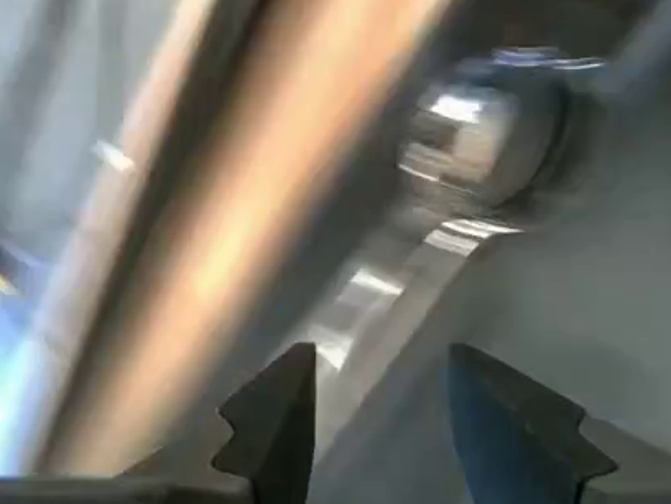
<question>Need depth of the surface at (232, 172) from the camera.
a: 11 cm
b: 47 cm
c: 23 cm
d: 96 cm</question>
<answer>c</answer>
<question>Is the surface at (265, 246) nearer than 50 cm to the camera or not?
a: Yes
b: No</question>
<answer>a</answer>
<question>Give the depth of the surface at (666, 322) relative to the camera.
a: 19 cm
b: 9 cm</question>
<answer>a</answer>
